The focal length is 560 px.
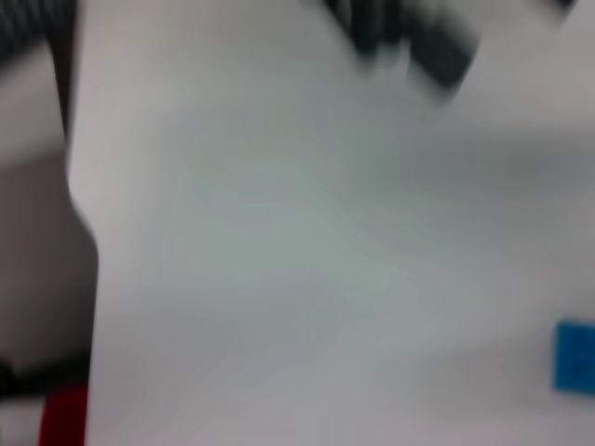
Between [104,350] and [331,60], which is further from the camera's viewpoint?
[331,60]

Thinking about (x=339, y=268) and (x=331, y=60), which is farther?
(x=331, y=60)

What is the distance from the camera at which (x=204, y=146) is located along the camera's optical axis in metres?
0.347

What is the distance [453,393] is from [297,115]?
0.602ft

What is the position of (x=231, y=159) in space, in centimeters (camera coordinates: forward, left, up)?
(34.0, 4.3, 4.0)

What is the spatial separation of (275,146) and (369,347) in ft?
0.437

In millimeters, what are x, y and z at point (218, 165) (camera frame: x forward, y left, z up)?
(340, 51, 36)

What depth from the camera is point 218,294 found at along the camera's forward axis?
30.5 centimetres

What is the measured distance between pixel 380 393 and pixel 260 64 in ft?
0.717

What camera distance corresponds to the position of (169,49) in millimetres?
382

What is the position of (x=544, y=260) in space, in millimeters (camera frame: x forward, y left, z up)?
(293, -124, -18)

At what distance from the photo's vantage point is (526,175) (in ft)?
1.031

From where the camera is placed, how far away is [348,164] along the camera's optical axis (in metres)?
0.330

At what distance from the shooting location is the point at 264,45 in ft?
1.229

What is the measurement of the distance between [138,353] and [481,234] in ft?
0.630

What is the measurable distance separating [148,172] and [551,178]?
9.16 inches

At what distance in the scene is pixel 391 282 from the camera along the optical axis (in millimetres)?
297

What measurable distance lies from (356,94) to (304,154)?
0.053m

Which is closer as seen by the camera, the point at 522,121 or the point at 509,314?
the point at 509,314

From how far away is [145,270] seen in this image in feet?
1.038

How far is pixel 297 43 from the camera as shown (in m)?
0.372
